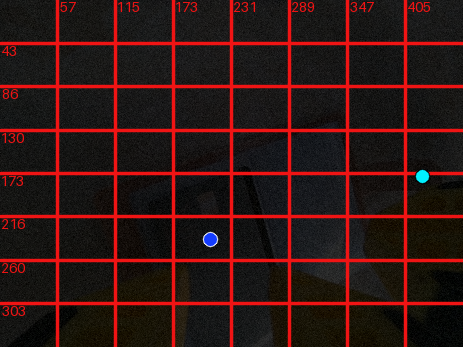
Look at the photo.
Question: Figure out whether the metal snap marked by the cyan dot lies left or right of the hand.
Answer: Right

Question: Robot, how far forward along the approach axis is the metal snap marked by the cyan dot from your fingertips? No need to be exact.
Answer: 9 cm

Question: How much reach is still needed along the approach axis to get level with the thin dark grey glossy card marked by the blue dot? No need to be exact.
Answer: 4 cm

